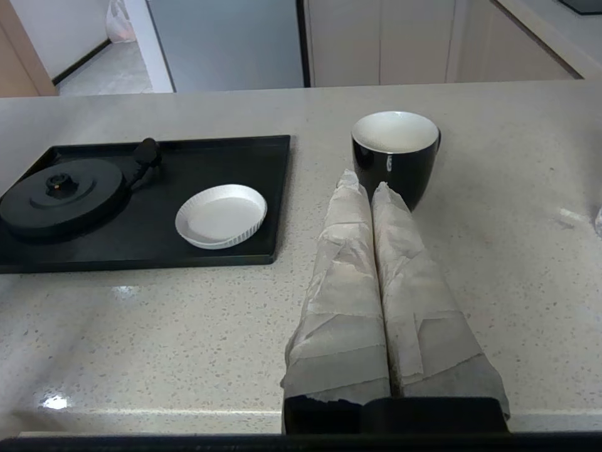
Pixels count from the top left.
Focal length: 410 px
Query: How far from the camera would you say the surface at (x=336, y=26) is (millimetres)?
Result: 1585 millimetres
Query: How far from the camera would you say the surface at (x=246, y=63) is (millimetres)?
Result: 1657 millimetres
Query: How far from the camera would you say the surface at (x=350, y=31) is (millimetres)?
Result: 1591 millimetres
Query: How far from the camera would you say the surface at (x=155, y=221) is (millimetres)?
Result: 462 millimetres
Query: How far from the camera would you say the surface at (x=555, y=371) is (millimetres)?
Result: 299 millimetres
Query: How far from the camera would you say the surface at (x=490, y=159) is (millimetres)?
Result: 500 millimetres
